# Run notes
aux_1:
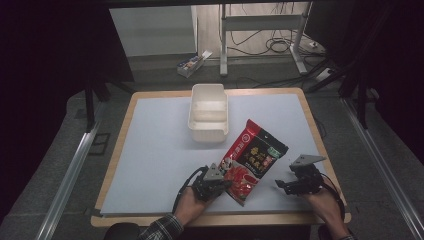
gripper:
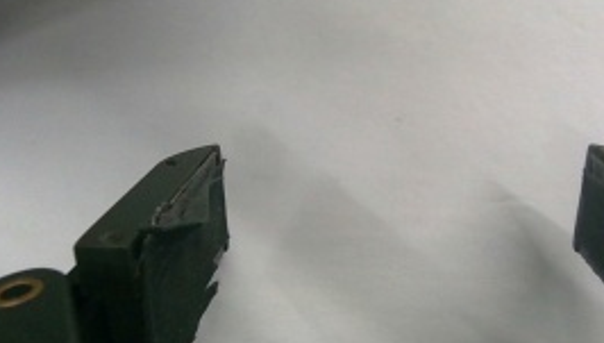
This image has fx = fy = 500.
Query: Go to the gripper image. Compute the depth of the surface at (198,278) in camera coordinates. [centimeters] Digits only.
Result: 8.5
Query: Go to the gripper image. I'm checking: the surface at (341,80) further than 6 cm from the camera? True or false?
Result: True
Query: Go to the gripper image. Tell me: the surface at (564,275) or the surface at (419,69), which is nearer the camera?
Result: surface at (564,275)
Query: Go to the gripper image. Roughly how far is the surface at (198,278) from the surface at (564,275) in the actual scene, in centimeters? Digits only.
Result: 8.5
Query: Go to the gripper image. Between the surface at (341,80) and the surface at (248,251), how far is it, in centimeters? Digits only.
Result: 5.3
